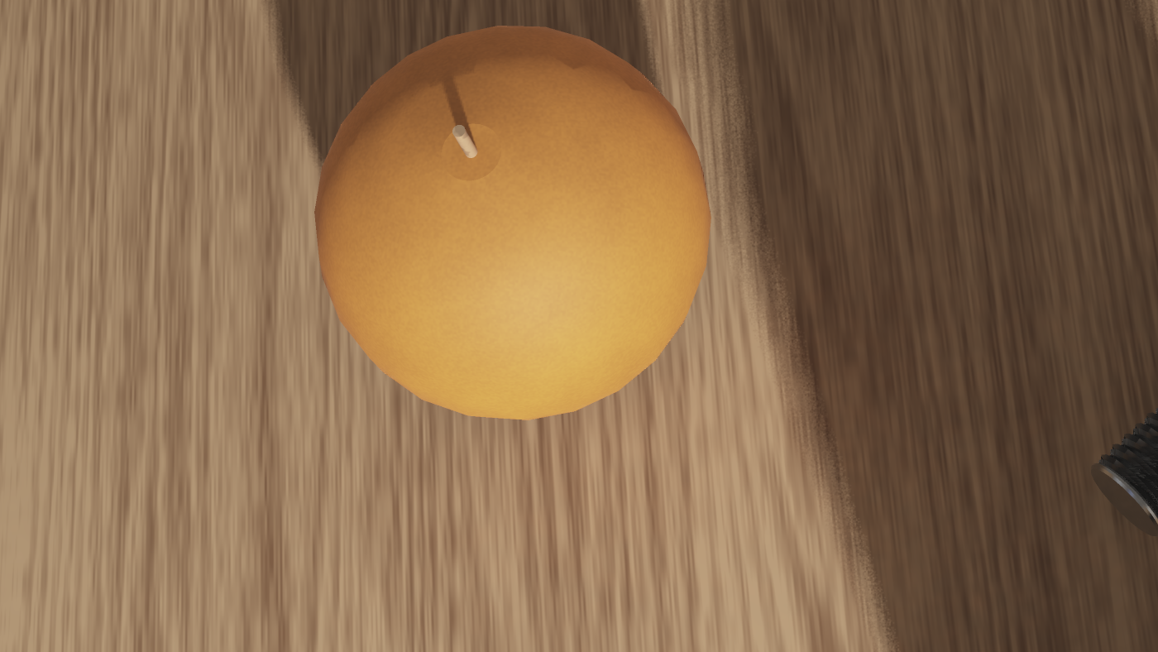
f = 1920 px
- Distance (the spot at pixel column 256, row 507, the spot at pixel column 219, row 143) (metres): 0.09
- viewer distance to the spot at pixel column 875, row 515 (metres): 0.42
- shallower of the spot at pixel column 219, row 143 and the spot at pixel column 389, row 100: spot at pixel column 389, row 100
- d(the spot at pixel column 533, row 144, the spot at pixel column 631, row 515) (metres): 0.10
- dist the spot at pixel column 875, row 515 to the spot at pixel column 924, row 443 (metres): 0.02
